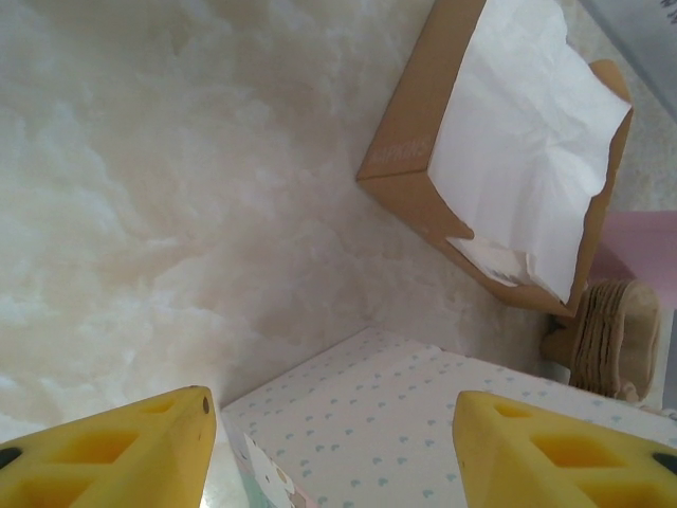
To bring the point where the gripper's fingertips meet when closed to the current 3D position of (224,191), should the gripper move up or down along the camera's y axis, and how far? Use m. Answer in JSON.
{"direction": "up", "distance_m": 0.069}

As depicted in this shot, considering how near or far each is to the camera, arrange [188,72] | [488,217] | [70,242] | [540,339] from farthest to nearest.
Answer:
[540,339], [488,217], [188,72], [70,242]

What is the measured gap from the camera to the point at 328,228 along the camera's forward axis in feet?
0.84

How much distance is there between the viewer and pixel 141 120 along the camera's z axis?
0.636 ft

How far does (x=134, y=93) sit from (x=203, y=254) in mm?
82

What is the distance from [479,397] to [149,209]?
17.1cm

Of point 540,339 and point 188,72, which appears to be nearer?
point 188,72

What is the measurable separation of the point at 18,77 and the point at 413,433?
0.21m

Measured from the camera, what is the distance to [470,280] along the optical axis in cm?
34.1

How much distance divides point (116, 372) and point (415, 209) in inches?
7.34

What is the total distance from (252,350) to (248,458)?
5.5cm

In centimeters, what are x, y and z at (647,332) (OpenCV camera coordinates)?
(30.6, 7.3, 39.8)

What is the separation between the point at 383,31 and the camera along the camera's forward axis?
0.28m

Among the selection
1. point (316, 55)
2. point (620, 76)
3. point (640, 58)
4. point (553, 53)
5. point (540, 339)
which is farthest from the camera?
point (640, 58)

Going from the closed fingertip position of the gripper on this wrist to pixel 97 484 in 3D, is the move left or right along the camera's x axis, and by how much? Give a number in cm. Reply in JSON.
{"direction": "left", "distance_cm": 3.3}

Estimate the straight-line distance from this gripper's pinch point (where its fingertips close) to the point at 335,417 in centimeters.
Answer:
10.3

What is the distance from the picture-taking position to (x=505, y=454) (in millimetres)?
68

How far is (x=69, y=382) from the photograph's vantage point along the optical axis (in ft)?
0.60

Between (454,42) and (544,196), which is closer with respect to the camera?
(454,42)

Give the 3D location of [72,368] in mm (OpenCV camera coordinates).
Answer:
(-115, 49, 183)

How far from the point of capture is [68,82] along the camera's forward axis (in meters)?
0.18

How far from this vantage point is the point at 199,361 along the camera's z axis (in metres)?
0.21

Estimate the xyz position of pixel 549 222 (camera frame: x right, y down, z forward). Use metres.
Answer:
(0.164, -0.026, 0.310)

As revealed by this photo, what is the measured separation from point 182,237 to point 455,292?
21.6 centimetres

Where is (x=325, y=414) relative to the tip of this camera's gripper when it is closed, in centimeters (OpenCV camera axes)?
(-0.4, 3.9, 10.0)

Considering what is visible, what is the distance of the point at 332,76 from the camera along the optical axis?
25.4cm

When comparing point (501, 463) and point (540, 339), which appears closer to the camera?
point (501, 463)
